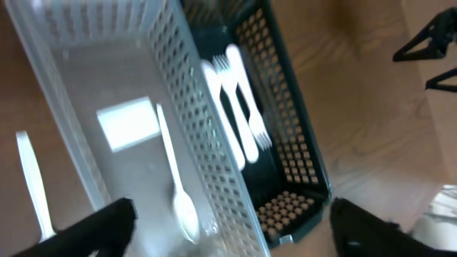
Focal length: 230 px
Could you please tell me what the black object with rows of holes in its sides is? It is a black plastic basket holding some white utensils.
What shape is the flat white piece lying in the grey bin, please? Roughly rectangular
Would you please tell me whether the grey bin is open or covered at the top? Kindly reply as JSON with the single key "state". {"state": "open"}
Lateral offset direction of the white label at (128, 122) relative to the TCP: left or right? left
